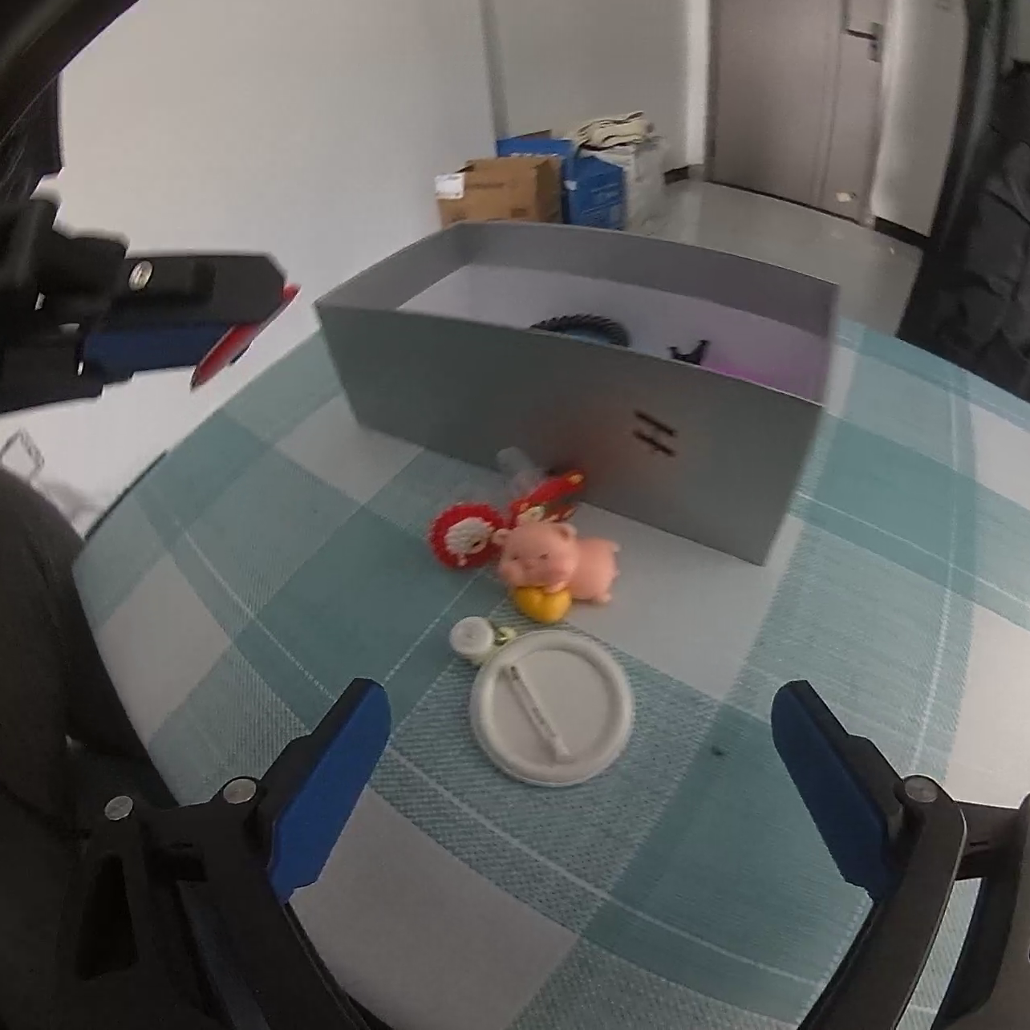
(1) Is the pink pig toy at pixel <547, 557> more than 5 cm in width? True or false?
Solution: False.
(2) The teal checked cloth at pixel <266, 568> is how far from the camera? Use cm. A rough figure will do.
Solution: 16
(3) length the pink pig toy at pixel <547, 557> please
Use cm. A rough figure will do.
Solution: 3
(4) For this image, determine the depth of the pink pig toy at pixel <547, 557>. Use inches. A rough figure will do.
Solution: 5
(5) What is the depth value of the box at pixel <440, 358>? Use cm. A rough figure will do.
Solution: 15
